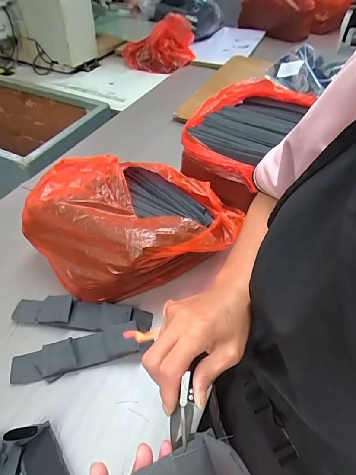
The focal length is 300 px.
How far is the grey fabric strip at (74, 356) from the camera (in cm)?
45.0
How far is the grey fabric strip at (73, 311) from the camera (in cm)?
48.8
